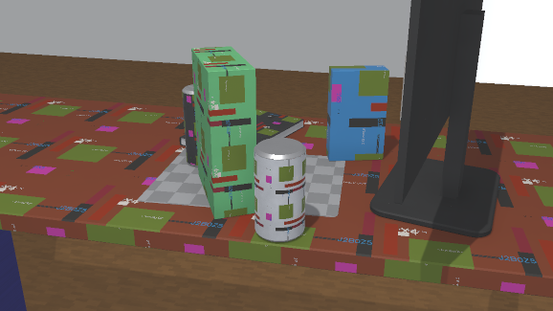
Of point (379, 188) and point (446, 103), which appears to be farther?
point (379, 188)

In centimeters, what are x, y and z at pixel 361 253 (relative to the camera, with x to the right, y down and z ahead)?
(10.6, 12.2, 63.9)

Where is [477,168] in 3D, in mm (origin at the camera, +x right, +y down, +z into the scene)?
(340, 23, 841)

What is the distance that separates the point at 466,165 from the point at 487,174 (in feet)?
0.205

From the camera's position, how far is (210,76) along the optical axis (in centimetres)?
63.7

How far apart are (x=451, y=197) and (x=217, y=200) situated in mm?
342

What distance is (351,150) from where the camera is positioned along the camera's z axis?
0.891m

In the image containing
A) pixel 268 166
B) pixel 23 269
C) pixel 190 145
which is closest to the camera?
pixel 268 166

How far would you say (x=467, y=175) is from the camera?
0.818 metres

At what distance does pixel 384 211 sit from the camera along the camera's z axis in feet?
2.341

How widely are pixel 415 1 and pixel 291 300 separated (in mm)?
1742

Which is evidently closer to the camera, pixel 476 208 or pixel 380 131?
pixel 476 208

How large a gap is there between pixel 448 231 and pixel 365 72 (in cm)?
29.9

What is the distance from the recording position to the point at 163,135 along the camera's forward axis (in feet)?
3.335

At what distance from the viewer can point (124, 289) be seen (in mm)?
2089

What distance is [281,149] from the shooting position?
631 mm

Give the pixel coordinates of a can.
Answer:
(279, 188)

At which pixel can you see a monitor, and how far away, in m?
(444, 65), 0.588 m

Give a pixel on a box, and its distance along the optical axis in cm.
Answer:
(225,128), 66.9 cm

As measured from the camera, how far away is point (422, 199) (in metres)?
0.744
